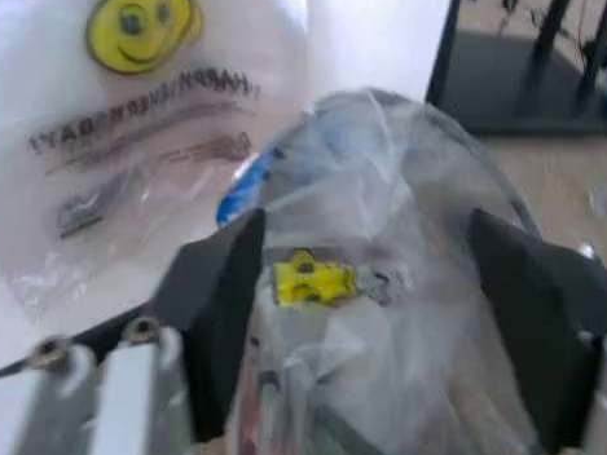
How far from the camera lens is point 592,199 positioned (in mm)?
982

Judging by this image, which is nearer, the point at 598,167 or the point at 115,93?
the point at 115,93

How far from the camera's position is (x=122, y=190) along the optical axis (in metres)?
0.440

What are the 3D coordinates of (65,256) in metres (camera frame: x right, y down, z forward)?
(-0.224, 0.021, 0.412)

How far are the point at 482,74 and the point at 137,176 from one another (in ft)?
3.564

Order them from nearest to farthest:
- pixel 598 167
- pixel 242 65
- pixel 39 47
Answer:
pixel 39 47, pixel 242 65, pixel 598 167

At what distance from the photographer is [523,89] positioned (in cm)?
118.8

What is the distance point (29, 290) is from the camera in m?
0.394

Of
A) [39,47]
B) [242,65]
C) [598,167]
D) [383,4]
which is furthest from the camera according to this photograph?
[598,167]

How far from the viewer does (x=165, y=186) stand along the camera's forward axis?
0.481 metres

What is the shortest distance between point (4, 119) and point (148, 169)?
0.138m

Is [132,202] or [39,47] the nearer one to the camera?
[39,47]

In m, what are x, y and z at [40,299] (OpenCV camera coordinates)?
(-0.242, 0.050, 0.405)

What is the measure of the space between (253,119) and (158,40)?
4.76 inches

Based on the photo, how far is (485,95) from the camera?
45.35 inches

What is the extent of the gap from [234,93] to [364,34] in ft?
0.754

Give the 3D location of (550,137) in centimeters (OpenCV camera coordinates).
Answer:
(70.7, -19.2, 115.1)

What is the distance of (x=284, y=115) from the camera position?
19.09 inches

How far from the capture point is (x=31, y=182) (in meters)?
0.368

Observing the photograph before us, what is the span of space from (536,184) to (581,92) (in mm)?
391

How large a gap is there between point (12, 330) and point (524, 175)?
106.3 cm

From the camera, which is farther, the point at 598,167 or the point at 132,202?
the point at 598,167

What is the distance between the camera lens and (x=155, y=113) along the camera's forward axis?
435 mm
